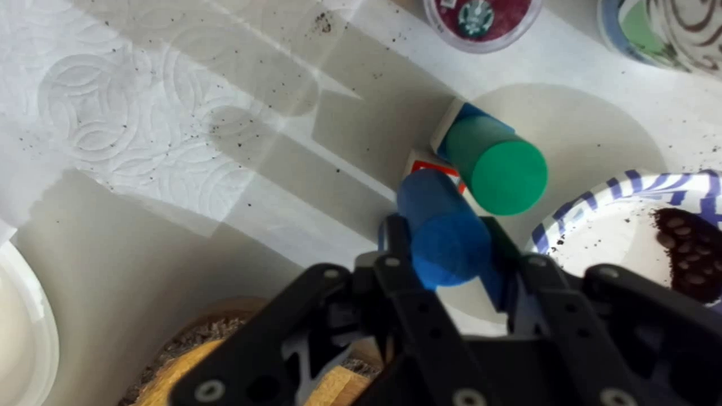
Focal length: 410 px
Where in the image can you see a green cylindrical block? [509, 177]
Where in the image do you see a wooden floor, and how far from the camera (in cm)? I can't spot any wooden floor.
is there a dark red lid here
(Y/N) Y
Depth order question: does point [585, 317] come after point [183, 26] going away from the camera? (Y/N) N
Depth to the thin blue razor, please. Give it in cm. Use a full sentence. I don't see the thin blue razor anywhere in the frame.
Locate a blue cylindrical block and estimate the distance from the camera (cm). [451, 256], 15.1 cm
How distant is point [117, 208] from point [559, 123]? Give it in cm. Use a full sentence. Going straight from point [559, 123] to point [117, 208] covers 26.6 cm.
